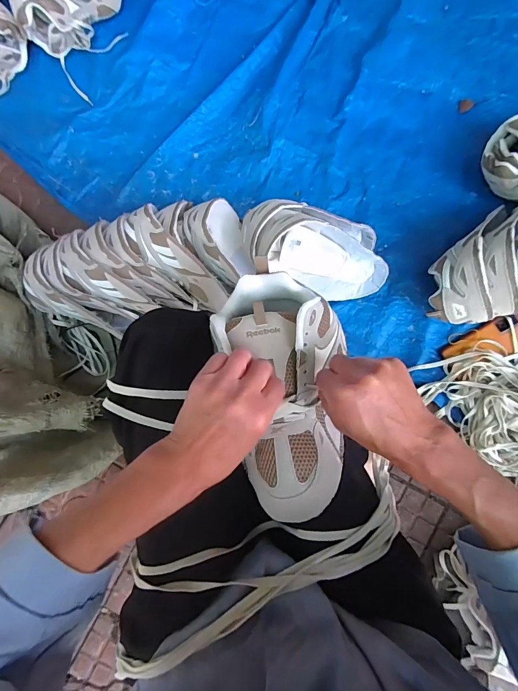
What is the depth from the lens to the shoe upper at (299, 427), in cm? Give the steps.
Opposite edges: (253, 275), (316, 517)
Physical size parallel to the image plane ≈ 25.4 cm
Size in the image = √((316 − 253)² + (517 − 275)²) = 250 px
Focal length ≈ 350 px
Depth = focal length × physical size / size in the image = 350 × 25.4 / 250 = 35.6 cm
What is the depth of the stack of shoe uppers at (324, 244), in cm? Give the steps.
Opposite edges: (242, 223), (388, 275)
Physical size parallel to the image plane ≈ 29.5 cm
Size in the image = √((388 − 242)² + (275 − 223)²) = 155 px
Depth = focal length × physical size / size in the image = 350 × 29.5 / 155 = 66.6 cm
